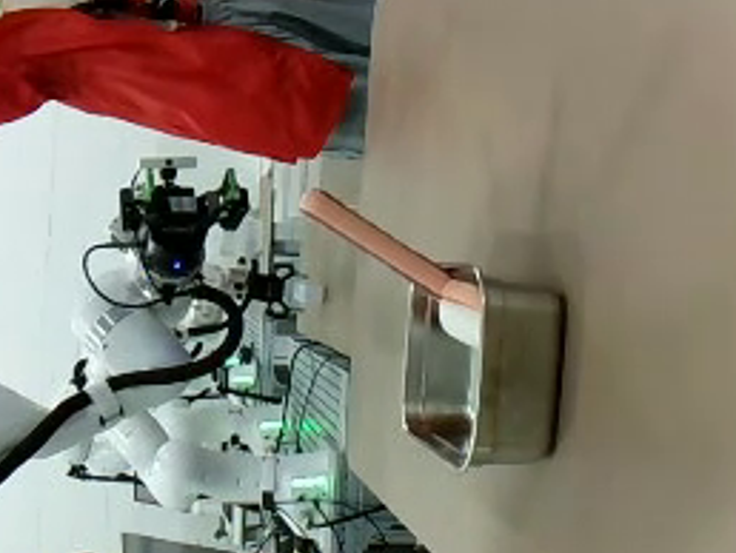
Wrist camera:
pixel 623,158 or pixel 383,540 nearer camera - Pixel 623,158.
pixel 726,508 or pixel 266,41 nearer camera - Pixel 726,508.
pixel 12,175 or pixel 606,44 nearer camera - Pixel 606,44.
